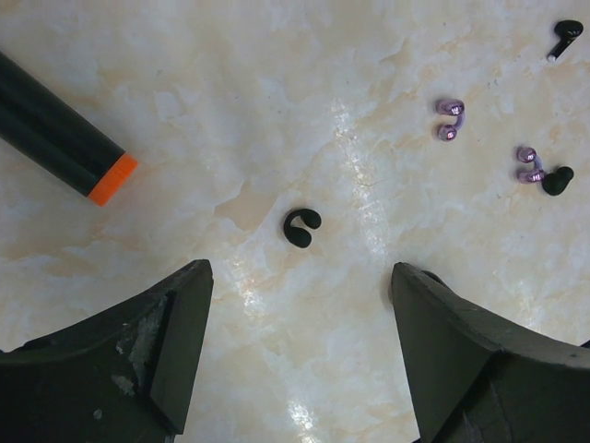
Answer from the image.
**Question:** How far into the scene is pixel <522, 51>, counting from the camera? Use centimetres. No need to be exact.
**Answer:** 30 centimetres, roughly.

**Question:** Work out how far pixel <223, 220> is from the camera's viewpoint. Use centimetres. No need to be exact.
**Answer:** Looks like 26 centimetres.

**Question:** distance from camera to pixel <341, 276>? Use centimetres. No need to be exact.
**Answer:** I'd say 29 centimetres.

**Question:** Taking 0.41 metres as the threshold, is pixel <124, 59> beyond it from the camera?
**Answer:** No.

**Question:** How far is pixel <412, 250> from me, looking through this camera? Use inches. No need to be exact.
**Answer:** Somewhere near 12 inches.

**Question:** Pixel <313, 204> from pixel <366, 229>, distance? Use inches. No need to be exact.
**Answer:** It comes to 2 inches.

